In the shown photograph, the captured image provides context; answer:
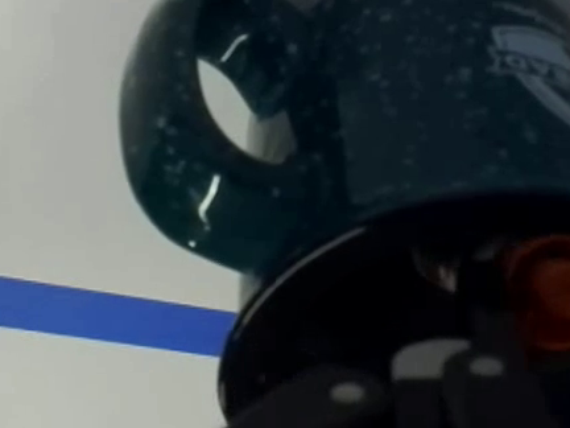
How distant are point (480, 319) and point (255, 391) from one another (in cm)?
6.2

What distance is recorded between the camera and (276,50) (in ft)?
0.713

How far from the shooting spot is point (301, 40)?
21.9 centimetres

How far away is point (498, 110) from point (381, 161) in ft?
0.085

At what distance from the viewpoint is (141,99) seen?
0.604 ft

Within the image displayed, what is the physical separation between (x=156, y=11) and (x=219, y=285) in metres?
0.129

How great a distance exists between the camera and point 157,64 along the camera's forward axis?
0.185 metres

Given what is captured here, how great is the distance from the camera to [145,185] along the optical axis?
0.595ft

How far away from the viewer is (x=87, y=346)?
1.095 ft

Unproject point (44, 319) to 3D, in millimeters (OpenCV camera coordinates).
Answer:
(-78, 34, 324)

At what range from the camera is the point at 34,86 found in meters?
0.260

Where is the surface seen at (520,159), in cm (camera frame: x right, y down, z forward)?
(4.2, -1.0, 17.0)

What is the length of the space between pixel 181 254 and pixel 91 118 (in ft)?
0.186

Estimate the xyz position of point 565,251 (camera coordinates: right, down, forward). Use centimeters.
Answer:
(4.8, 0.6, 16.3)

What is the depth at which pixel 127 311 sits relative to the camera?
1.055 feet

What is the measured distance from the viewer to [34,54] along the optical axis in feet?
0.832
